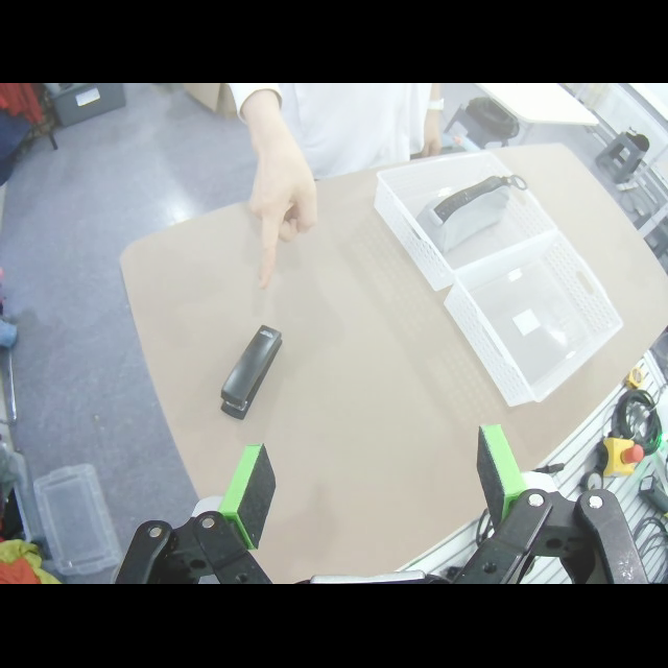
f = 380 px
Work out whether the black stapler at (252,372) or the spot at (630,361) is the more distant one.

the spot at (630,361)

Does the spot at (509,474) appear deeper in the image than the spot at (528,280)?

no

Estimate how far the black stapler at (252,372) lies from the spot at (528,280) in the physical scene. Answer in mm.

513mm

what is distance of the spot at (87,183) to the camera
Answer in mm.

1698mm

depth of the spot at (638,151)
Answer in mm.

2091mm

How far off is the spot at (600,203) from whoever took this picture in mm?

806mm

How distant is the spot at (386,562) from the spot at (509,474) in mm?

394mm

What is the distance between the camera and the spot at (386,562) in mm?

416mm

